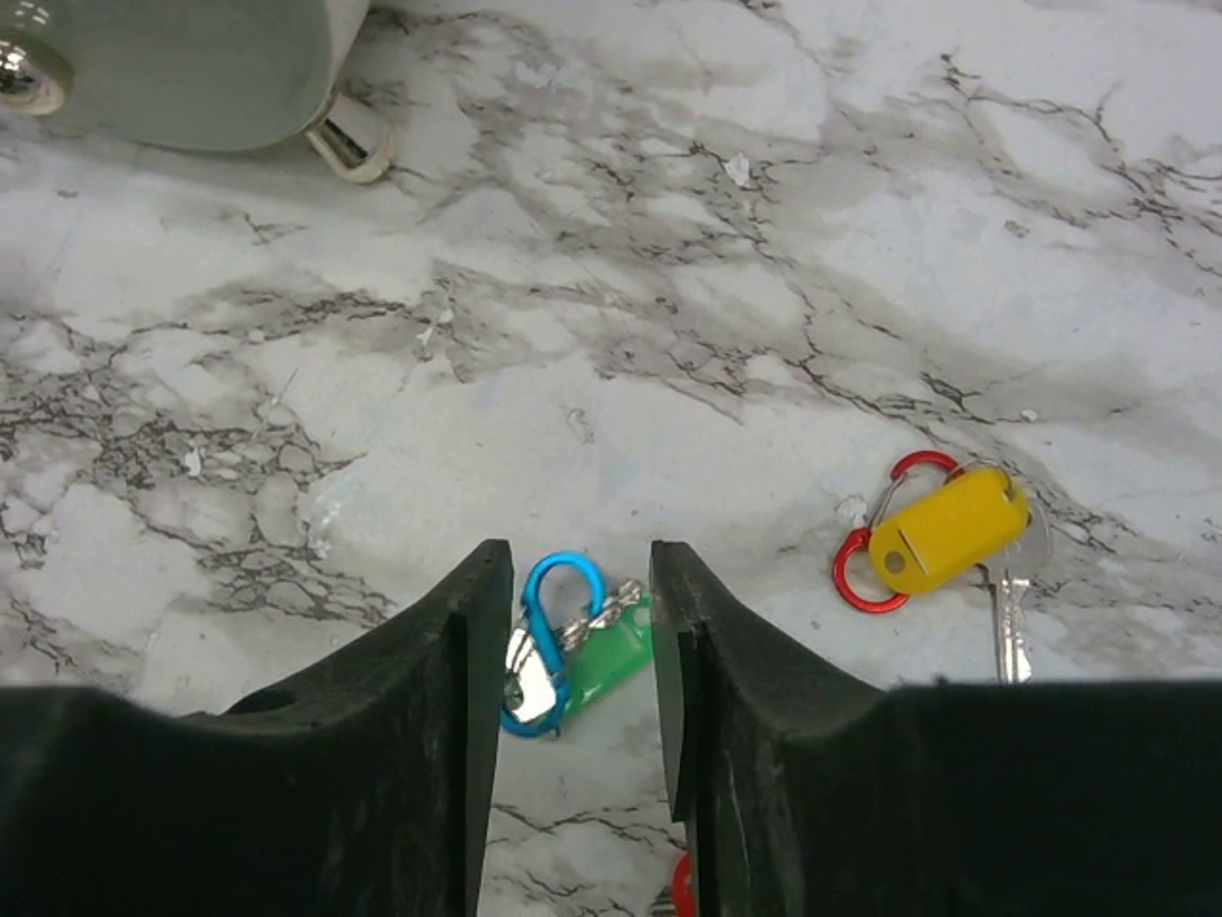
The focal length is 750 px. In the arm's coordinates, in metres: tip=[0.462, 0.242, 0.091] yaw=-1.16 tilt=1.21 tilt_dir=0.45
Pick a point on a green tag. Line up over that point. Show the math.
Green tag: pixel (617, 650)
Where the gripper would land: (614, 605)
Error right in the picture ≈ 0.001 m
Error up in the picture ≈ -0.012 m
Picture right, in the arm's axes = (cos(yaw), sin(yaw)) = (cos(-1.16), sin(-1.16)) = (0.399, -0.917)
Picture up, in the arm's axes = (-sin(yaw), cos(yaw)) = (0.917, 0.399)
Move = error right * picture right + error up * picture up = 0.001 * (0.399, -0.917) + (-0.012) * (0.917, 0.399) = (-0.011, -0.006) m
Goal = tip + move = (0.462, 0.242) + (-0.011, -0.006) = (0.451, 0.236) m
Distance to move = sqrt((-0.011)^2 + (-0.006)^2) = 0.013 m
Lined up already (within 0.02 m)? 0.013 < 0.02, so yes
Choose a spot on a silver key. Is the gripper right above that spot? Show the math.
Silver key: pixel (1012, 568)
Where the gripper would land: (614, 605)
Error right in the picture ≈ 0.111 m
Error up in the picture ≈ 0.007 m
Picture right, in the arm's axes = (cos(yaw), sin(yaw)) = (cos(-1.16), sin(-1.16)) = (0.399, -0.917)
Picture up, in the arm's axes = (-sin(yaw), cos(yaw)) = (0.917, 0.399)
Move = error right * picture right + error up * picture up = 0.111 * (0.399, -0.917) + 0.007 * (0.917, 0.399) = (0.051, -0.099) m
Goal = tip + move = (0.462, 0.242) + (0.051, -0.099) = (0.513, 0.143) m
Distance to move = sqrt(0.051^2 + (-0.099)^2) = 0.111 m
Lined up (within 0.02 m)? 0.111 >= 0.02, so no
